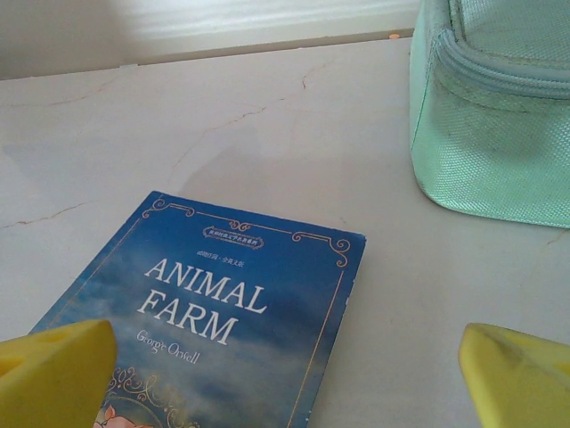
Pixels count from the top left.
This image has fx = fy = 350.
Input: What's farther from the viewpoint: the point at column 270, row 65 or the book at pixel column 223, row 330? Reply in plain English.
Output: Between the point at column 270, row 65 and the book at pixel column 223, row 330, the more distant from the lens is the point at column 270, row 65.
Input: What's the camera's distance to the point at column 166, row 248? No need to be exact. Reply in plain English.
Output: The picture puts the point at column 166, row 248 at a depth of 20 centimeters.
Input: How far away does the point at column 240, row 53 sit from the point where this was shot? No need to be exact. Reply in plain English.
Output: Seen from the camera, the point at column 240, row 53 lies at a depth of 41 centimeters.
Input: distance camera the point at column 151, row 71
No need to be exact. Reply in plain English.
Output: Looking through the camera, the point at column 151, row 71 is about 39 centimeters away.
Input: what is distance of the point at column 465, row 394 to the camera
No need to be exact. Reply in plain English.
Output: Relative to the camera, the point at column 465, row 394 sits at a depth of 15 centimeters.
